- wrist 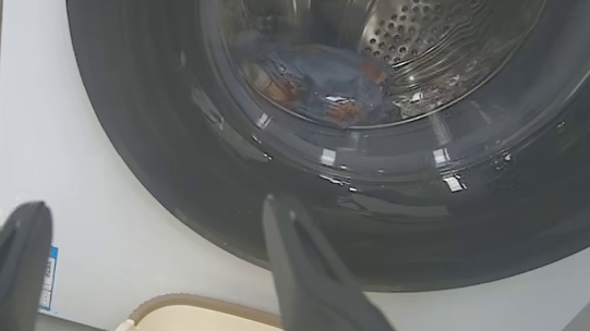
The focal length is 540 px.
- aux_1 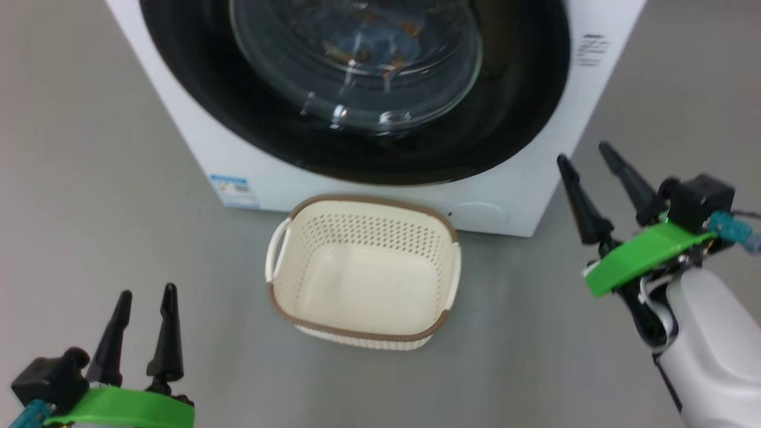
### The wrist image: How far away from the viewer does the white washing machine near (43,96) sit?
42 cm

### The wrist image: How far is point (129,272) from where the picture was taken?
54 cm

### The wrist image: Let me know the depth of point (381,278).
47 cm

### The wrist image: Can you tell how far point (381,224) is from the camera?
46 cm

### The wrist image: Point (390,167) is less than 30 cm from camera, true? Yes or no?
no

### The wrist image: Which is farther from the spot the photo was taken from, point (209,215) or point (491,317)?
point (491,317)

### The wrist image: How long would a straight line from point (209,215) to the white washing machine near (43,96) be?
17 cm

